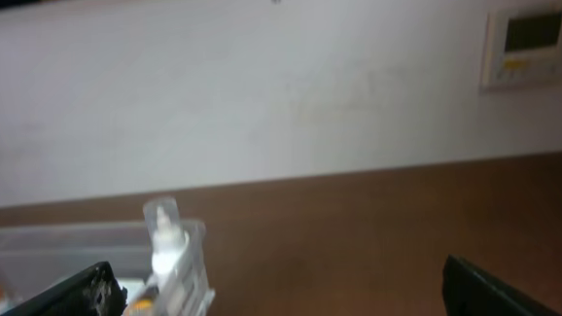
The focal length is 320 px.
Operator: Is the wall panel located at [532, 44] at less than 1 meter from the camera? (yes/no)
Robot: yes
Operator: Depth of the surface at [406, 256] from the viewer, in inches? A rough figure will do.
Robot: 16 inches
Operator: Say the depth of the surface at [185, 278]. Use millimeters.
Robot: 287 millimeters
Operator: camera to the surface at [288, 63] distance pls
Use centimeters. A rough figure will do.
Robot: 58 centimeters
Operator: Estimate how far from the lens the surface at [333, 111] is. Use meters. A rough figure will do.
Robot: 0.61 meters
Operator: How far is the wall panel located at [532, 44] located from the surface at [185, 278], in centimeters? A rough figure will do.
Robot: 64 centimeters
